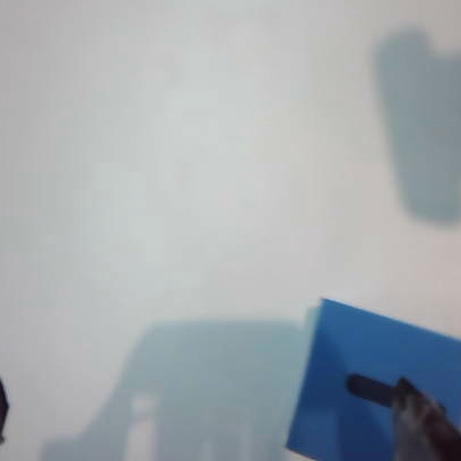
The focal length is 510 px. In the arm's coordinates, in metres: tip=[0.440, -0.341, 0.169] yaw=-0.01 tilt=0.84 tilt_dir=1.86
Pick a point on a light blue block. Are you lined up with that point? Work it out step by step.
Light blue block: at (383, 382)
Spot straight below the gripper: (293, 374)
Gap right in the picture ≈ 0.029 m
Gap up in the picture ≈ -0.001 m
Picture right, in the arm's axes = (cos(yaw), sin(yaw)) = (cos(-0.01), sin(-0.01)) = (1.000, -0.010)
Picture up, in the arm's axes = (-sin(yaw), cos(yaw)) = (0.010, 1.000)
Move = gap right × picture right + gap up × picture up = 0.029 × (1.000, -0.010) + (-0.001) × (0.010, 1.000) = (0.029, -0.001) m
New position = tip + move = (0.440, -0.341) + (0.029, -0.001) = (0.469, -0.342) m
Distance to move = √(0.029² + (-0.001)²) = 0.029 m
Lined up (within 0.02 m)? 0.029 ≥ 0.02, so no
